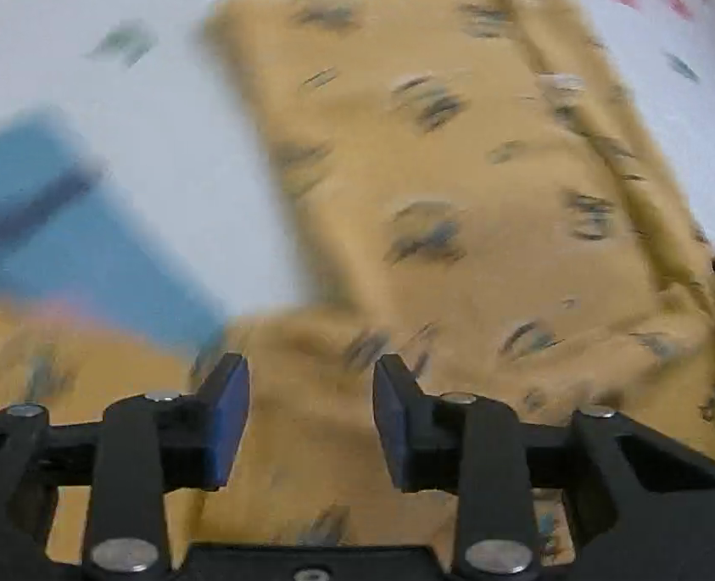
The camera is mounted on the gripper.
Given 20 inches, is the mat at (158,153) nearer the camera than that?
Answer: yes
Quick one: depth of the yellow printed shirt at (446,187) (inches)? Answer in a sentence.
Answer: In camera coordinates, the yellow printed shirt at (446,187) has a depth of 10.7 inches.
If you stretched a string from the mat at (158,153) straight to the yellow printed shirt at (446,187), how long would it be (inches)? Answer in a sentence.
Answer: The direct distance between the mat at (158,153) and the yellow printed shirt at (446,187) works out to 4.9 inches.
How much distance lies between point (370,176) and point (112,271), point to point (inches)? Answer in a sentence.
Answer: The distance from point (370,176) to point (112,271) is 4.4 inches.
How much more distant than point (80,413) is point (370,176) (inches)? Answer in a sentence.
Answer: Relative to point (80,413), point (370,176) is further back by 2.5 inches.
How far is point (112,271) from me, looking through this camera (inches)? Answer in a sentence.
Answer: In this image, the depth of point (112,271) is roughly 8.8 inches.
